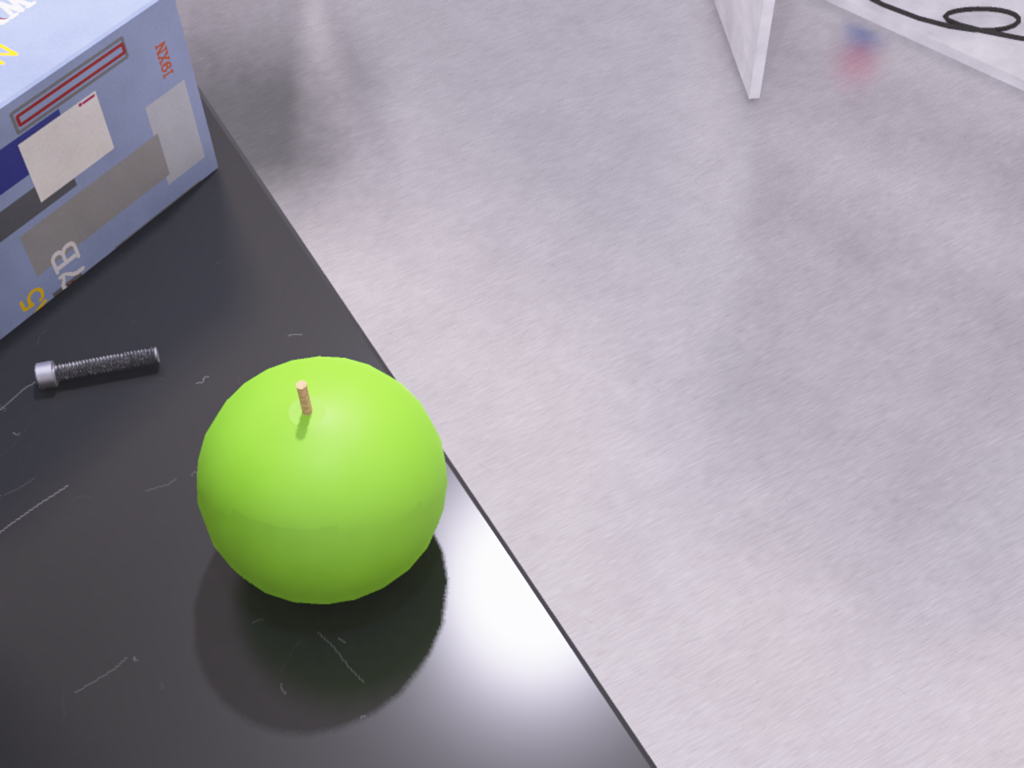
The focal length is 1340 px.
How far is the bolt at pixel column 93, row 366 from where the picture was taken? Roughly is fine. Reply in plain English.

The image puts the bolt at pixel column 93, row 366 at a depth of 40 cm.

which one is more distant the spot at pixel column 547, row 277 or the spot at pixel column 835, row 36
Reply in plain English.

In this photo, of the spot at pixel column 547, row 277 and the spot at pixel column 835, row 36, the more distant one is the spot at pixel column 835, row 36.

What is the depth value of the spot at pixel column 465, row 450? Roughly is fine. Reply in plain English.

The spot at pixel column 465, row 450 sits 141 cm from the camera.

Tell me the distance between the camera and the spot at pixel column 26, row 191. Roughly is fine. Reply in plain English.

Along the camera's viewing axis, the spot at pixel column 26, row 191 is 39 cm out.

